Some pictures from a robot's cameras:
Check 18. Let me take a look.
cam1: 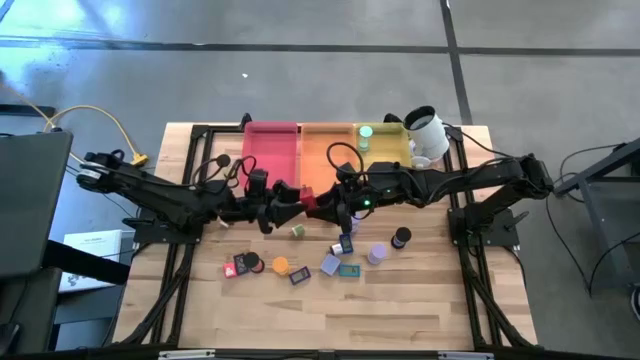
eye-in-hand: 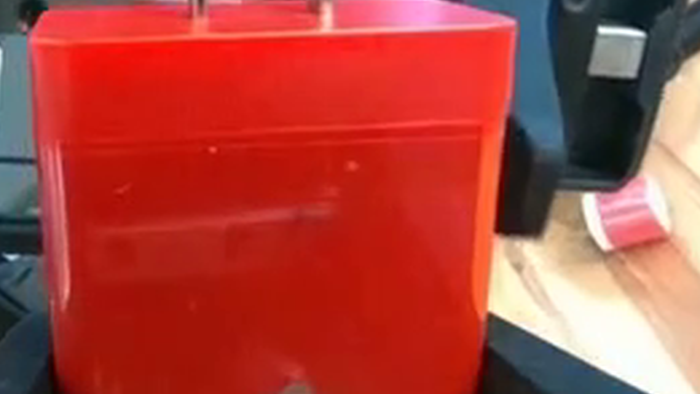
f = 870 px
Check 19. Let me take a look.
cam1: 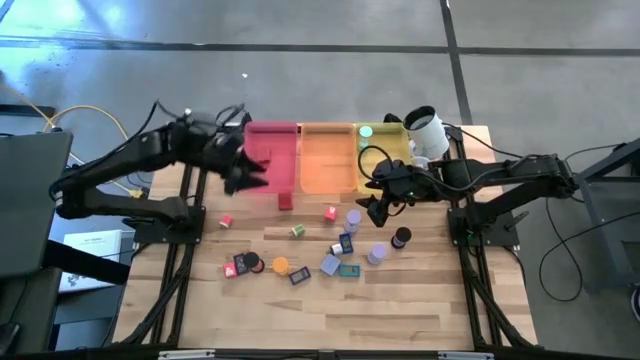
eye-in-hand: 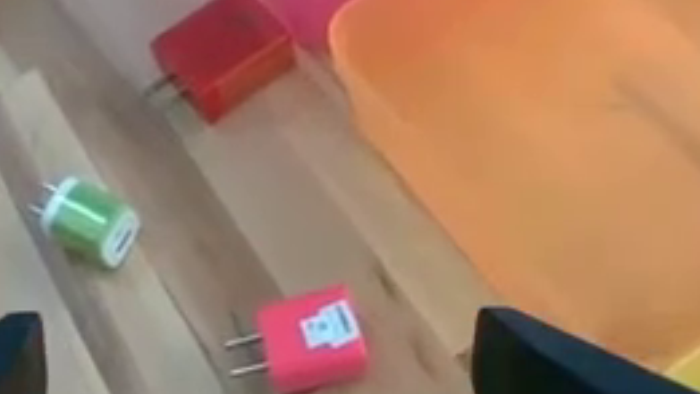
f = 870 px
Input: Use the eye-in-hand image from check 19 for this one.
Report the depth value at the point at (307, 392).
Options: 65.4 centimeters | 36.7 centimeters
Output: 36.7 centimeters
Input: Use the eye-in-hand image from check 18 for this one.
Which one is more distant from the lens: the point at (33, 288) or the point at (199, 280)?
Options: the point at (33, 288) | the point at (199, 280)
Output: the point at (33, 288)
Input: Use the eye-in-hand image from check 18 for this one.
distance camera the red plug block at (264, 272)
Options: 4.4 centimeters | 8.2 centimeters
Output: 8.2 centimeters
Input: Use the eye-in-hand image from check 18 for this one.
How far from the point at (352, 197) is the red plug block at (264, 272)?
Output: 1.1 centimeters
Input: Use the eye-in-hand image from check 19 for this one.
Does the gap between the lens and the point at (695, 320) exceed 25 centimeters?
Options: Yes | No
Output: Yes
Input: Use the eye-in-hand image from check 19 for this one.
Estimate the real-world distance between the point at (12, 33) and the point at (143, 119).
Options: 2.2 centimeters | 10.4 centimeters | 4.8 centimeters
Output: 10.4 centimeters
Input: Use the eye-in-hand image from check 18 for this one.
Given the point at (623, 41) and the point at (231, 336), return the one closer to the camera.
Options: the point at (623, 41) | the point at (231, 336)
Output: the point at (231, 336)
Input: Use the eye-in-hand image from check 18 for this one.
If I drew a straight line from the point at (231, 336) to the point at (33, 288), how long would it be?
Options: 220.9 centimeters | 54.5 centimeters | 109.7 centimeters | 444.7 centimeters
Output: 54.5 centimeters
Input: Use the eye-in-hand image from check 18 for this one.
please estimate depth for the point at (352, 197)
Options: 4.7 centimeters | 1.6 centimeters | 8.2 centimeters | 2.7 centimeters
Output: 8.2 centimeters
